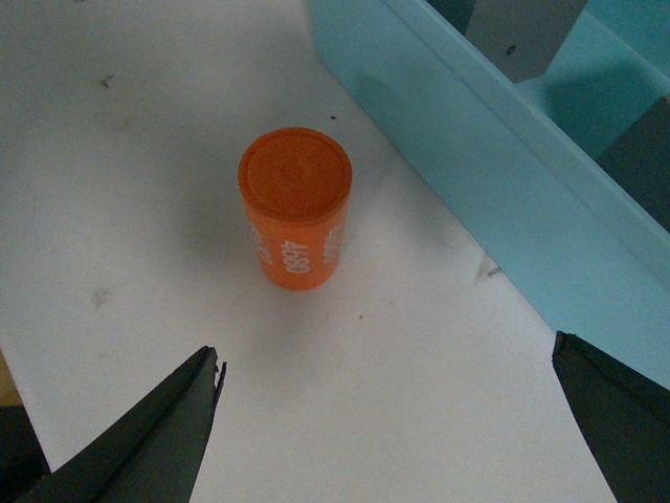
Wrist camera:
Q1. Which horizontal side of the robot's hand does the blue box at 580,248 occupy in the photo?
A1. right

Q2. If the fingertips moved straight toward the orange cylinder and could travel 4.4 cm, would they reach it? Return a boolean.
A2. false

